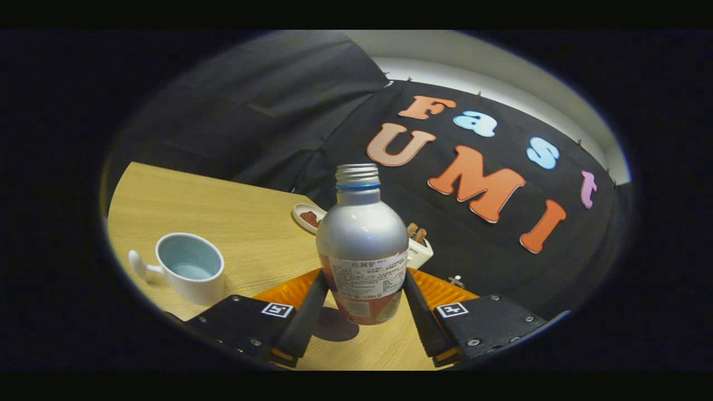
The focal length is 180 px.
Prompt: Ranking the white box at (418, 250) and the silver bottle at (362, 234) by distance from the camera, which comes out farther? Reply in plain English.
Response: I think the white box.

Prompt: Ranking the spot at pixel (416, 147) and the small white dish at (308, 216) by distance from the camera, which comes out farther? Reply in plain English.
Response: I think the spot at pixel (416, 147).

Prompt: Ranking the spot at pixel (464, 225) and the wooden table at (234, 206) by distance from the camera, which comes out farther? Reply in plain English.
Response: I think the spot at pixel (464, 225).

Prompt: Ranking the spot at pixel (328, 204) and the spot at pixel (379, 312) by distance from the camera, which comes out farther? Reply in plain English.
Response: I think the spot at pixel (328, 204).

